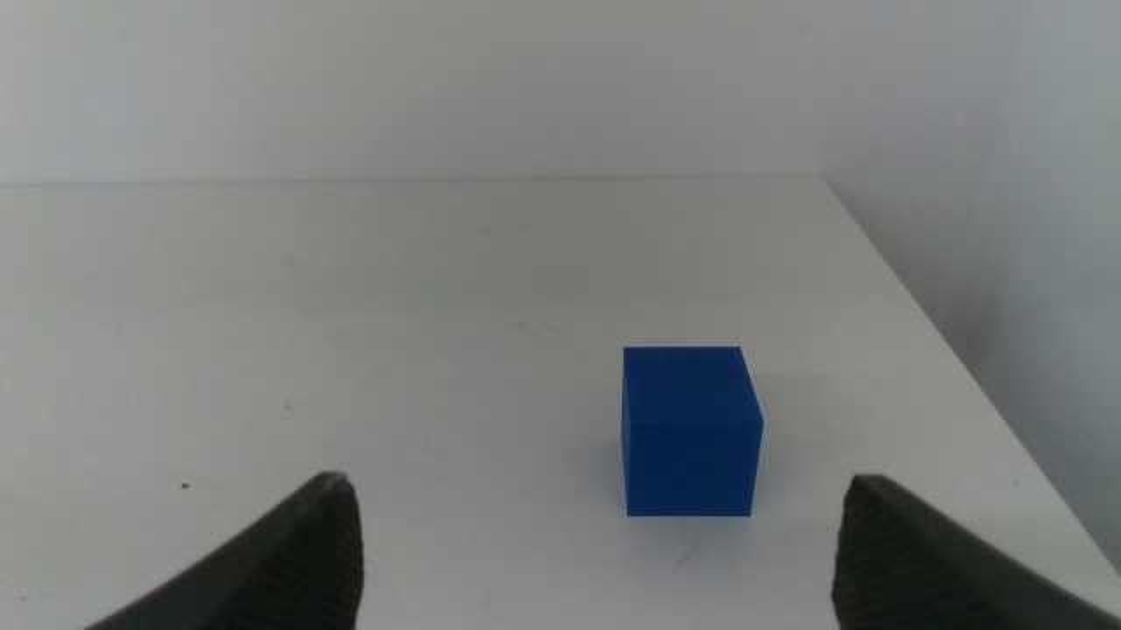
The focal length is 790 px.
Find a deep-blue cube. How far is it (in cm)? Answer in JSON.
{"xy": [690, 405], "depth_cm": 30.2}
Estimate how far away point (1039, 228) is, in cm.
56.7
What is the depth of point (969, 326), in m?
0.67
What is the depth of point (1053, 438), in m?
0.55
